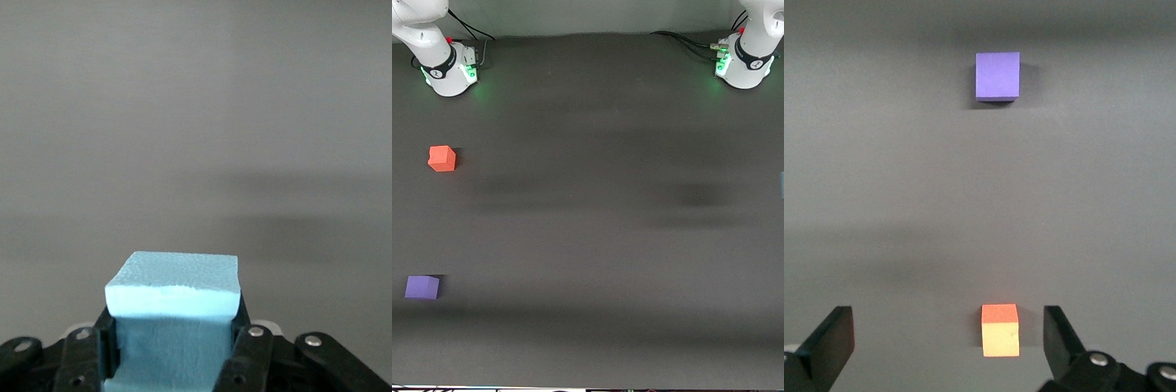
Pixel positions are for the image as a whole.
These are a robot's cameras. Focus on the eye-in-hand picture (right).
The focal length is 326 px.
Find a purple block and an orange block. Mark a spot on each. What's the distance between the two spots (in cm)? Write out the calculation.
Purple block: at (997, 75), depth: about 46.9 cm
Orange block: at (1000, 330), depth: about 54.2 cm
Difference across the image: about 39.7 cm
Depth difference = 54.2 - 46.9 = 7.3 cm
Distance = sqrt(difference across the image^2 + depth difference^2) = sqrt(39.7^2 + 7.3^2) = 40.4 cm
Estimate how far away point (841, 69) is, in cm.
53.1
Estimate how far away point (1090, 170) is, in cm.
53.6
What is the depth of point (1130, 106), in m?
0.513
